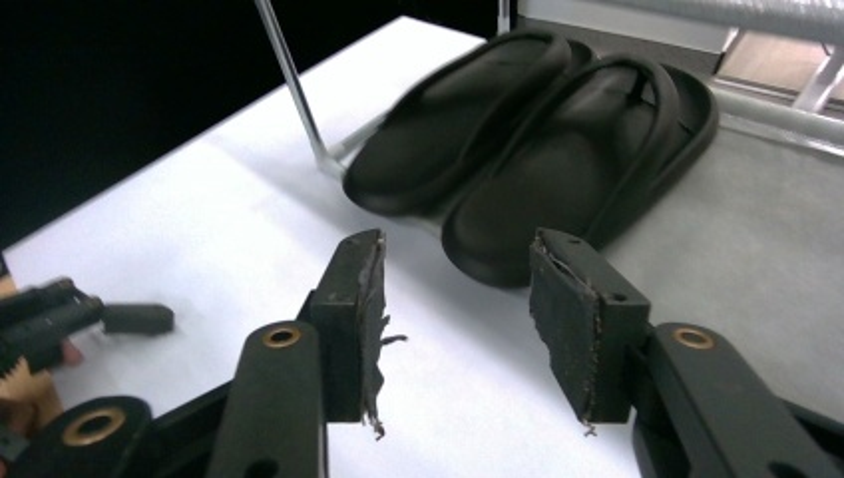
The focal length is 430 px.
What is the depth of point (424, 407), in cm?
24.2
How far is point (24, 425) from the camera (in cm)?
23.8
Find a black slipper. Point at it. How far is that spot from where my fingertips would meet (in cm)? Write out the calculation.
Where the fingertips would meet: pixel (455, 263), depth ≈ 11.2 cm
Black slipper: pixel (608, 142), depth ≈ 31.5 cm
Forward = object depth - fingertip depth = 31.5 - 11.2 = 20.3 cm
Right of the fingertips ≈ 12.8 cm
Down from the fingertips ≈ -7.7 cm
Straight-line distance = √(forward² + right² + down²) = √(20.3² + 12.8² + (-7.7)²) = 25.2 cm
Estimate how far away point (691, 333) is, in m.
0.069
